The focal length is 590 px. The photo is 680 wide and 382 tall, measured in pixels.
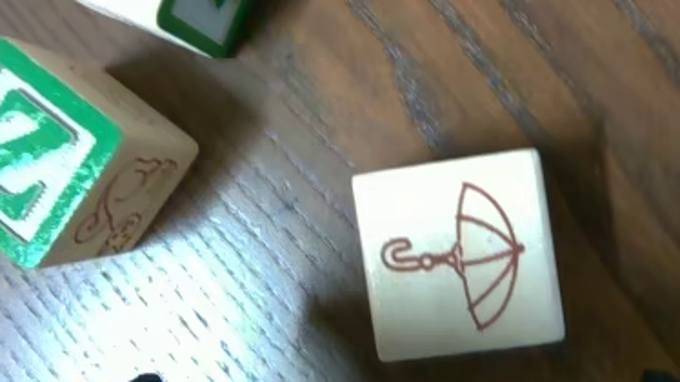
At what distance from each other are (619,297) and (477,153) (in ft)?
0.133

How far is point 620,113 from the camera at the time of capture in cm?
11.3

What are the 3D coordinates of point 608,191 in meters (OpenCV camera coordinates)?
(0.054, 0.000, 0.114)

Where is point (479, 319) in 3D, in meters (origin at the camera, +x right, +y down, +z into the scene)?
(0.022, 0.020, 0.089)

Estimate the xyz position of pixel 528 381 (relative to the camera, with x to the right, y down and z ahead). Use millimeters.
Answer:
(39, 39, 117)

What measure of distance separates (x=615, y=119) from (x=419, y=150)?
0.130 feet

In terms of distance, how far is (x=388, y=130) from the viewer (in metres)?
0.122

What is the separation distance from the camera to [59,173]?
0.338 ft

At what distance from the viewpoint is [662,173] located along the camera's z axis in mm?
112

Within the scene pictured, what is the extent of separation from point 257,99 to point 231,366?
0.189 feet

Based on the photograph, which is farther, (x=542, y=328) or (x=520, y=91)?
(x=520, y=91)

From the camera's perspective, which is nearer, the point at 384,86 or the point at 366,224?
the point at 366,224

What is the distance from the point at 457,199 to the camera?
0.090m

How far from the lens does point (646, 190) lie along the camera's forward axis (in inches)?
4.42

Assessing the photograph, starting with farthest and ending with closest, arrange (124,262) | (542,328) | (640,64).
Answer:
1. (124,262)
2. (640,64)
3. (542,328)

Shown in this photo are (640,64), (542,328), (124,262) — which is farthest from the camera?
(124,262)

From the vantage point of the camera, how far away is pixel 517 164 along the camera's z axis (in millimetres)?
88

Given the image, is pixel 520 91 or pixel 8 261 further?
pixel 8 261

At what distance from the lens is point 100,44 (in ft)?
0.441

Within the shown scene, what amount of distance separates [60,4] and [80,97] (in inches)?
1.82

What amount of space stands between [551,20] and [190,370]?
0.106m

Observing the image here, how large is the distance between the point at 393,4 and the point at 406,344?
0.070 meters

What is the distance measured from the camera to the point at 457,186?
90 mm
